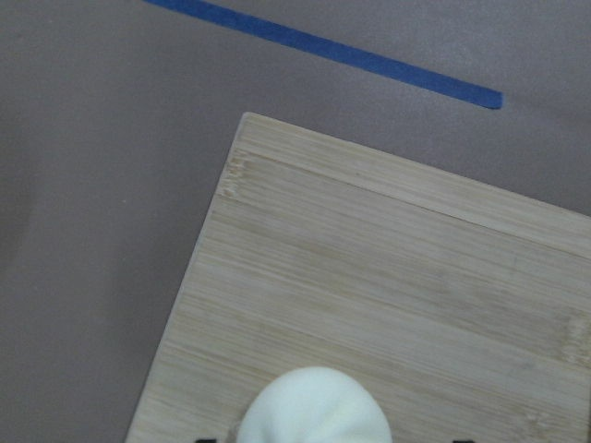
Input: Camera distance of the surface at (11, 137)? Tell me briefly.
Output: Roughly 8.2 in.
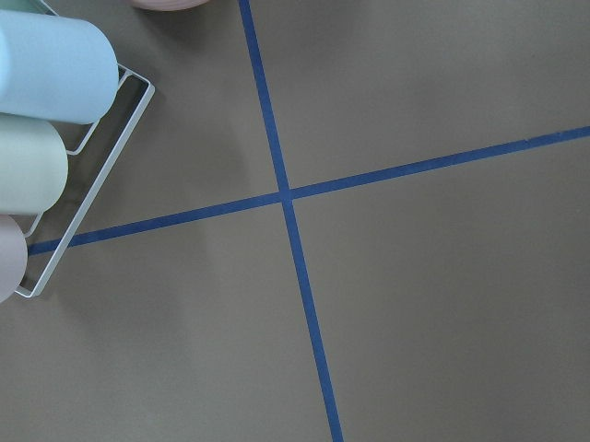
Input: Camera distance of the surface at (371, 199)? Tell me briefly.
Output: Roughly 16.0 in.
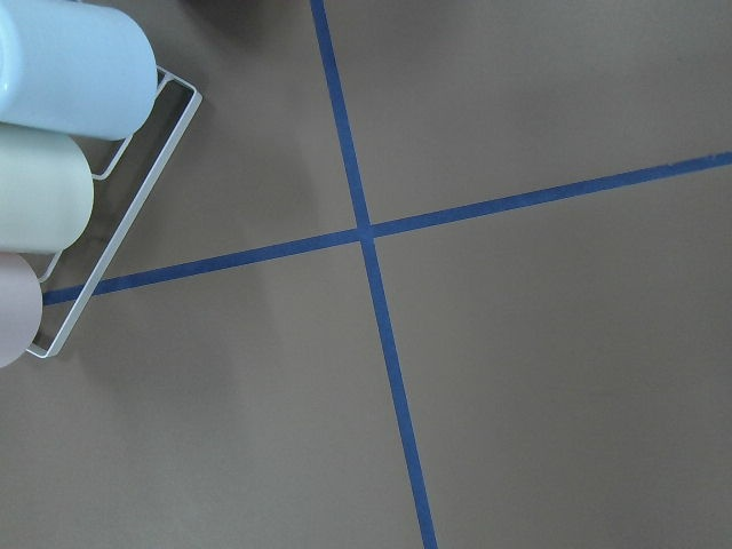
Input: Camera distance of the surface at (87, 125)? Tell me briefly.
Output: Roughly 11.5 in.
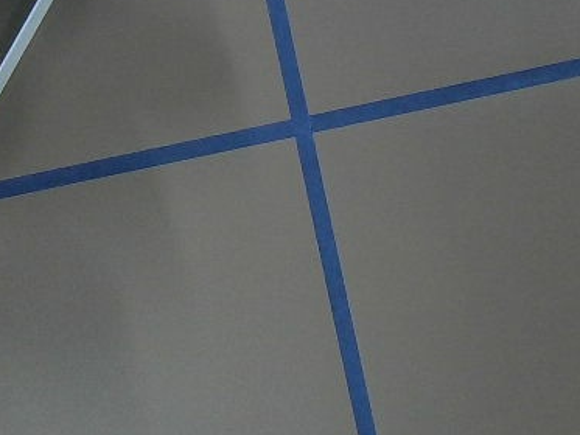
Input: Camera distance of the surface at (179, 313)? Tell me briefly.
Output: Roughly 16.1 in.
